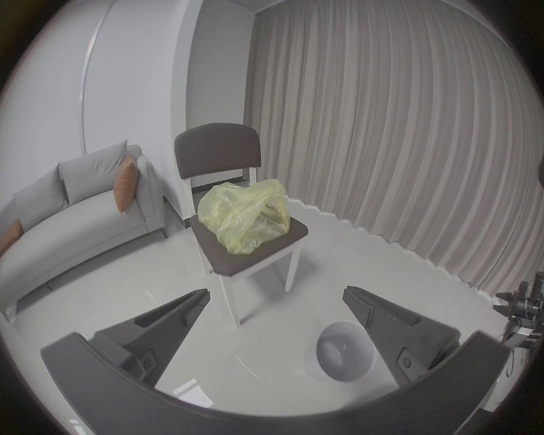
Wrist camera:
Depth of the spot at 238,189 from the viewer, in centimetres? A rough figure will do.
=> About 46 cm.
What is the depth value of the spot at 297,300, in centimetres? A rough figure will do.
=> About 74 cm.
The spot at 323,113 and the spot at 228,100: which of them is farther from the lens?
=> The spot at 228,100.
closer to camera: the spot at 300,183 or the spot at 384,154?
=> The spot at 384,154.
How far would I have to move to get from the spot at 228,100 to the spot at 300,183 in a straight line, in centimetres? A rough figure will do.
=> About 152 cm.
